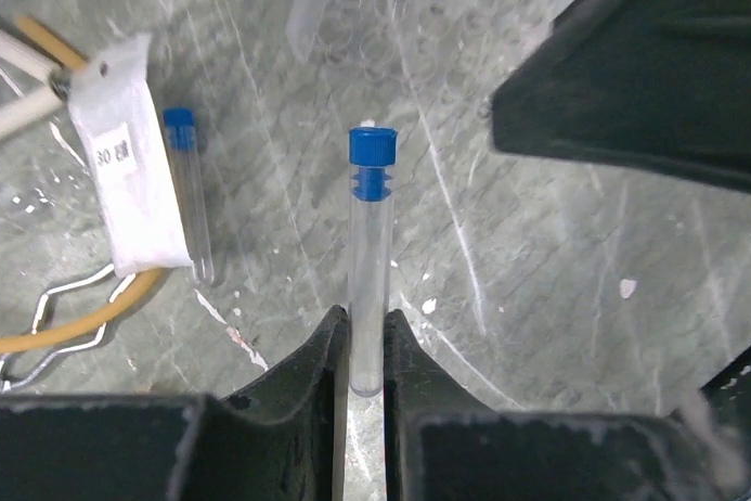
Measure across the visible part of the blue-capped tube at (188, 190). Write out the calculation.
Actual span ≈ 8.4 cm
Edge pixels: (176, 107), (203, 285)
Span in pixels = √((203 − 176)² + (285 − 107)²) = 180 px
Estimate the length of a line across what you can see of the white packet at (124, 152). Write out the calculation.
Actual span ≈ 9.5 cm
Edge pixels: (105, 49), (146, 269)
Span in pixels = √((146 − 105)² + (269 − 49)²) = 224 px
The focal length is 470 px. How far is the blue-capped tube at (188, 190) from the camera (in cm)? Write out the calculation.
Depth = focal length × actual span / span in pixels = 470 × 8.4 / 180 = 21.9 cm
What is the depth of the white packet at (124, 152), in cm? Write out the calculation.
Depth = focal length × actual span / span in pixels = 470 × 9.5 / 224 = 19.9 cm
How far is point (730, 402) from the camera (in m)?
0.258
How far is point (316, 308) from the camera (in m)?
0.236
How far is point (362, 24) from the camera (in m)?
0.225
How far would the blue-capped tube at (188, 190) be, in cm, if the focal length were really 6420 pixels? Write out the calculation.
Depth = focal length × actual span / span in pixels = 6420 × 8.4 / 180 = 299.6 cm
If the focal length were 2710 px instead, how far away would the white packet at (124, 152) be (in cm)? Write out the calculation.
Depth = focal length × actual span / span in pixels = 2710 × 9.5 / 224 = 114.9 cm
